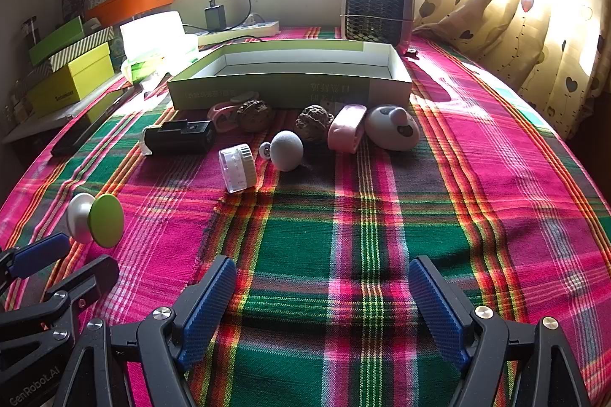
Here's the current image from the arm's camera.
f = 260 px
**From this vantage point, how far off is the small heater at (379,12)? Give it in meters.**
approximately 0.321 meters

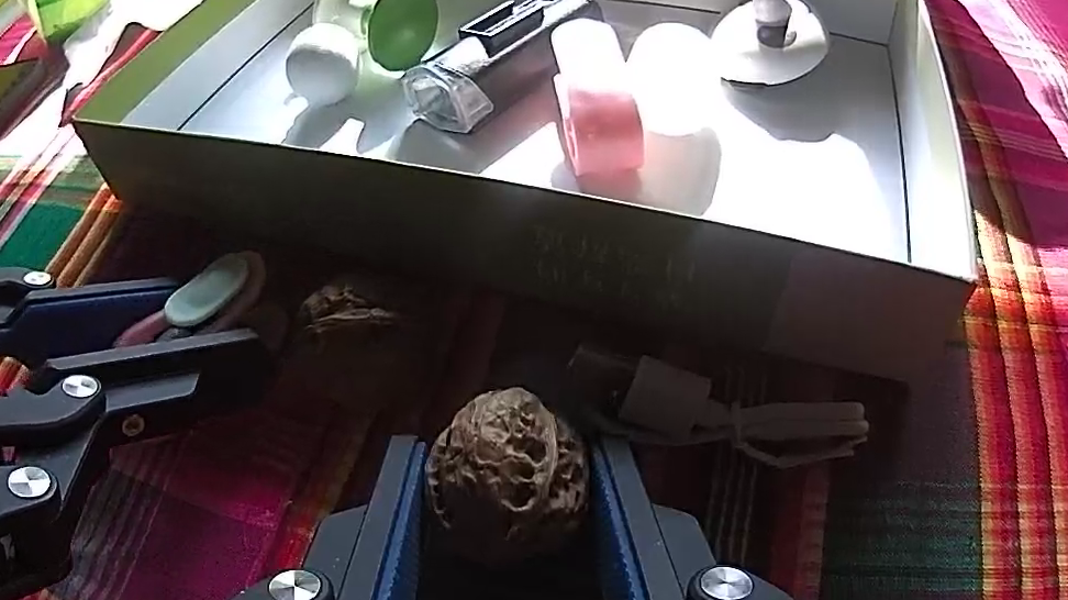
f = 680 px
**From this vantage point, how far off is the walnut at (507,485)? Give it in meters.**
approximately 0.104 meters

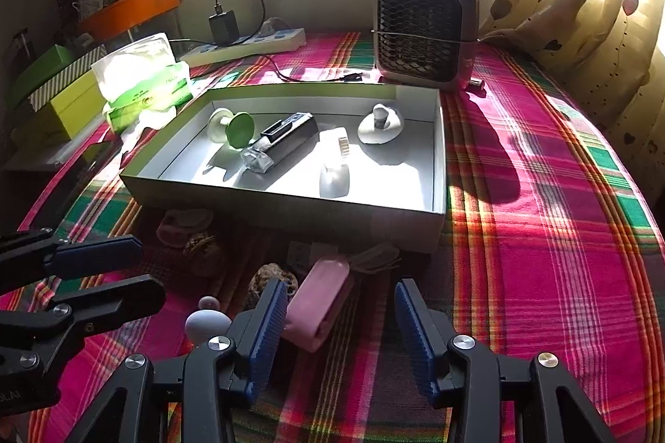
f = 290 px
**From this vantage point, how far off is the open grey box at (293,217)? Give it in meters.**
approximately 0.166 meters

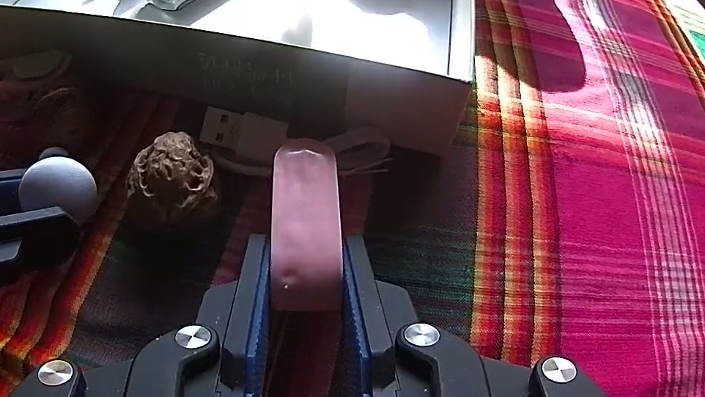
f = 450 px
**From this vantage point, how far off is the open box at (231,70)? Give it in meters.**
approximately 0.145 meters

